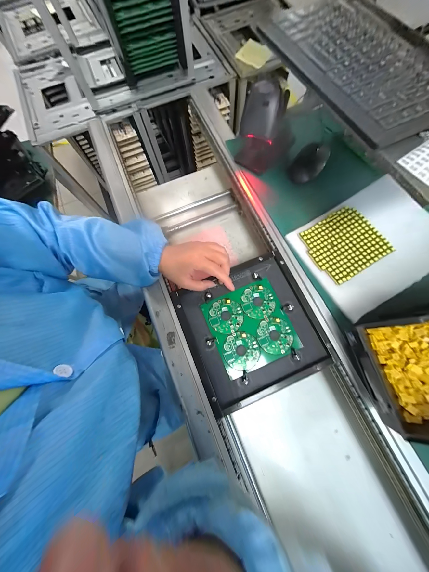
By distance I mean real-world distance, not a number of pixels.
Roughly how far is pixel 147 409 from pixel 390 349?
0.469 meters

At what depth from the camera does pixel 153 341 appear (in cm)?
48.7

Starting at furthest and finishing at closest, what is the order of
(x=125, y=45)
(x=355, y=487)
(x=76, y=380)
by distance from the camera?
(x=125, y=45)
(x=355, y=487)
(x=76, y=380)

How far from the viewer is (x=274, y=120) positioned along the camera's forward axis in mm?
325

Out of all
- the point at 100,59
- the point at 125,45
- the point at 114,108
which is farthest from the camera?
the point at 100,59

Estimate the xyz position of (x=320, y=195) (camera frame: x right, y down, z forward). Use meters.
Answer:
(0.266, -0.226, 0.454)

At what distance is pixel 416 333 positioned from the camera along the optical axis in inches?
10.77

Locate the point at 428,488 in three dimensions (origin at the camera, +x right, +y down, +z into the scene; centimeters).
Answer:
(32.0, 30.4, 27.1)

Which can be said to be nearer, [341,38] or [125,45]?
[341,38]

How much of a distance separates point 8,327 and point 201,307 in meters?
0.254

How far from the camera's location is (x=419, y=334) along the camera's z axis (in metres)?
0.273

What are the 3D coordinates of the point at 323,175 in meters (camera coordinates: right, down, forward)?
(0.268, -0.271, 0.444)

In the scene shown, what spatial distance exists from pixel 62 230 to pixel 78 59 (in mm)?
751

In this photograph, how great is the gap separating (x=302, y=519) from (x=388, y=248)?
0.561 metres

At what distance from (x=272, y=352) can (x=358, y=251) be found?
0.256 m

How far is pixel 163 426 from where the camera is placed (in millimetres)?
421

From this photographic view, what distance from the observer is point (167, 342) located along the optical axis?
0.330 meters

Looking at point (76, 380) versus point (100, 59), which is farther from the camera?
point (100, 59)

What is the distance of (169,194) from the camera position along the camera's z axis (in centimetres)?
55.8

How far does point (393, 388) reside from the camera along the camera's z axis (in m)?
0.268

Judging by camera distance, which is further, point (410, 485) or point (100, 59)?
point (100, 59)

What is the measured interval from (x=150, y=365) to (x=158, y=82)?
80.9cm

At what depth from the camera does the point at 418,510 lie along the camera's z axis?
281 millimetres
